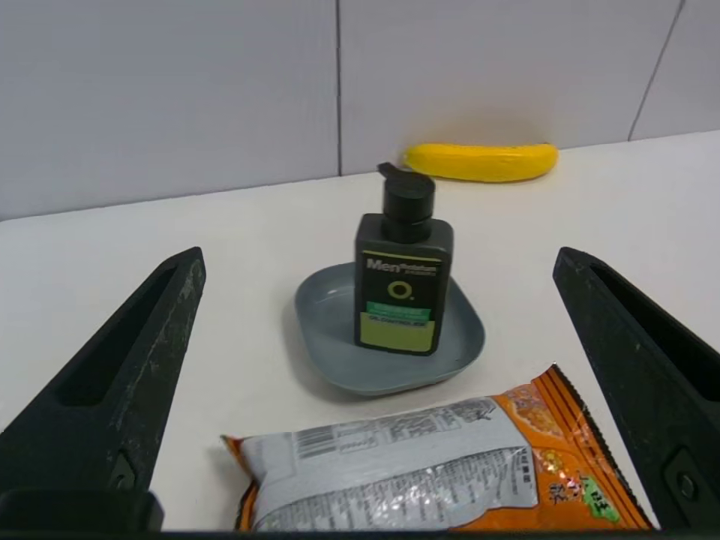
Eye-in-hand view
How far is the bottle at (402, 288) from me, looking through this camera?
About 32.2 cm from the camera.
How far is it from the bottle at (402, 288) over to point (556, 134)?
Around 41.8 cm, point to point.
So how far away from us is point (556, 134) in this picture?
Close to 62.5 cm.
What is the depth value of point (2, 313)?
The depth is 39.9 cm.
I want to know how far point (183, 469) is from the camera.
29.6 cm from the camera.
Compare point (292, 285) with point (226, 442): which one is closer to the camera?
Going with point (226, 442).
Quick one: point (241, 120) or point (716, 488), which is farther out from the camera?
Point (241, 120) is farther.
